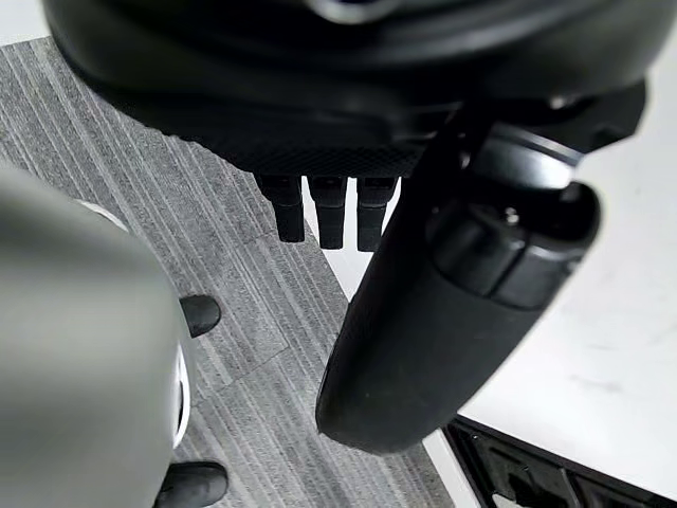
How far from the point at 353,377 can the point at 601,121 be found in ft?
0.190

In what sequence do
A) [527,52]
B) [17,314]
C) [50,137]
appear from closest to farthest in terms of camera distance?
1. [527,52]
2. [17,314]
3. [50,137]

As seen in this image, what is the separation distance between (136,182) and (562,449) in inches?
27.76

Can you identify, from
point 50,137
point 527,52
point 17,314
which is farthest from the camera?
point 50,137

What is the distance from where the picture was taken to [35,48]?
49.4cm

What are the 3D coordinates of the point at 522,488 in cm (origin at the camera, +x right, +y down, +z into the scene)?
(23.5, 30.8, 44.0)

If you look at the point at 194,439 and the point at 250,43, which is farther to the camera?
the point at 194,439

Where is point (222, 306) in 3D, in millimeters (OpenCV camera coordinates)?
(-235, 69, 567)

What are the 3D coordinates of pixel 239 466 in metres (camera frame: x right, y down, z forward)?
(-0.198, 0.345, 0.549)

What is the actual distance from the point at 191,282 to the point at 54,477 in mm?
470

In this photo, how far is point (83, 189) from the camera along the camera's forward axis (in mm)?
504

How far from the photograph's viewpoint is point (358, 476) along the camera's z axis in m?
0.626

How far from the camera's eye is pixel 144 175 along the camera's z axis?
0.539 metres

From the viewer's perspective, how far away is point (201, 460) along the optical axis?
52.9 cm

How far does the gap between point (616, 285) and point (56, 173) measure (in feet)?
2.362

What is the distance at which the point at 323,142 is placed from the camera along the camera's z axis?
0.202 ft

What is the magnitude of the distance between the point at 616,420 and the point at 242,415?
0.528 metres

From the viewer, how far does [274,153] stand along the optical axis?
0.233 feet

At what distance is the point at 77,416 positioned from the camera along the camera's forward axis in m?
0.131

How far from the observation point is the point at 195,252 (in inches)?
21.97

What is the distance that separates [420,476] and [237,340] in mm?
485

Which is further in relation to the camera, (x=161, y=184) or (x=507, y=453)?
(x=161, y=184)
